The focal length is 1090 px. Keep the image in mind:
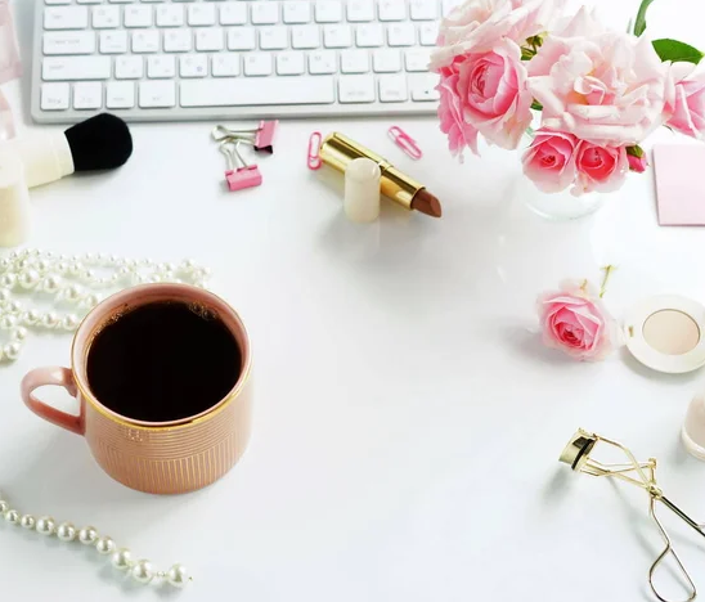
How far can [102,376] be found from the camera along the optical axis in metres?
0.64

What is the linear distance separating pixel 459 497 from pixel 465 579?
0.05 meters

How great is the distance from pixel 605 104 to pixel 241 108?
0.99ft

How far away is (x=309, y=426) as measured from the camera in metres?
0.71

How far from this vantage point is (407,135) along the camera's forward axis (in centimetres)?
87

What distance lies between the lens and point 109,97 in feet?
2.80

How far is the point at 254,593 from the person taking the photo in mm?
638

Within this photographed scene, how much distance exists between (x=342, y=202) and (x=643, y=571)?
349 mm

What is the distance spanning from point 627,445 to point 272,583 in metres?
0.25

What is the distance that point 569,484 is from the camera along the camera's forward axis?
2.27 ft

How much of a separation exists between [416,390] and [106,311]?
0.21 meters

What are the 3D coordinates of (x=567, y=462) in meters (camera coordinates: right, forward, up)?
(0.14, 0.69, -0.10)

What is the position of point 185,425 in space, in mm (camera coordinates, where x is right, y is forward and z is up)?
(-92, 605, -69)

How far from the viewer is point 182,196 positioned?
0.83m

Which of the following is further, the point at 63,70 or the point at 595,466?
the point at 63,70

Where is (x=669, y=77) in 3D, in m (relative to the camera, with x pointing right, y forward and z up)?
(0.20, 0.70, 0.14)

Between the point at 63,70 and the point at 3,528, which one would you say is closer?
the point at 3,528

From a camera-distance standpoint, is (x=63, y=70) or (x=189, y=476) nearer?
(x=189, y=476)

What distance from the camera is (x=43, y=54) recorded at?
2.84ft

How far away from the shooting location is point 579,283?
77cm

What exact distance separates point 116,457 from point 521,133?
34 centimetres
